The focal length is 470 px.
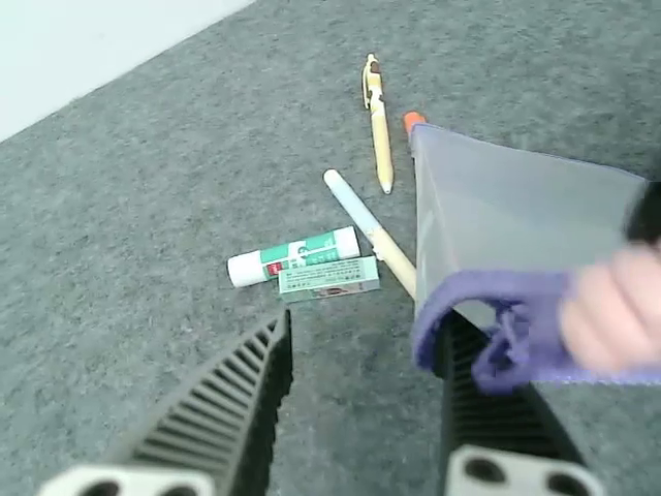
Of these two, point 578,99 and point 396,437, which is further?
point 578,99

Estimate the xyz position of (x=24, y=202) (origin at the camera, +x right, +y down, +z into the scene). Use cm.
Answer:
(-25.2, -3.8, 38.7)

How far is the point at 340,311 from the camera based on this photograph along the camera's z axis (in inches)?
11.04

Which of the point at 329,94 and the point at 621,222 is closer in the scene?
the point at 621,222

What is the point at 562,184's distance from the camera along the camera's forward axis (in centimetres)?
28.8

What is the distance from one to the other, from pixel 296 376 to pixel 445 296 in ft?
0.559

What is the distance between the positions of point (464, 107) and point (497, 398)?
299 mm

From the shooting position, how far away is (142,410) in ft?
0.888

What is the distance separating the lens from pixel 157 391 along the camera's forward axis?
10.85 inches

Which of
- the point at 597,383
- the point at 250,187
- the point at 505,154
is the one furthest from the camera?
the point at 250,187

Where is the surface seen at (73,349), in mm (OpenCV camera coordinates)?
(-164, 65, 302)

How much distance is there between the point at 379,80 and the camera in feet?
1.230

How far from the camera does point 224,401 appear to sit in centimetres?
9.1

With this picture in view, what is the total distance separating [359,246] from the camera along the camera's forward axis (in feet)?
0.991

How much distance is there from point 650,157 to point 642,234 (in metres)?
0.269

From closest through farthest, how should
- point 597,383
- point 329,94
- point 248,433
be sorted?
point 248,433, point 597,383, point 329,94

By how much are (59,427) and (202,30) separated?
38.3 centimetres

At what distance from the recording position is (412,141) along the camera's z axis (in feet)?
1.088

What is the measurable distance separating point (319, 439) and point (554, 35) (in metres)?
0.349

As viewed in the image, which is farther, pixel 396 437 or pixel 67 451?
pixel 67 451

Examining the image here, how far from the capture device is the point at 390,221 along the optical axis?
0.308 metres

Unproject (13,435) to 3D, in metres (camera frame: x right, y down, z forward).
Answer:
(-0.188, 0.112, 0.278)

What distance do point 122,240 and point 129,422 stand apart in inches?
5.31
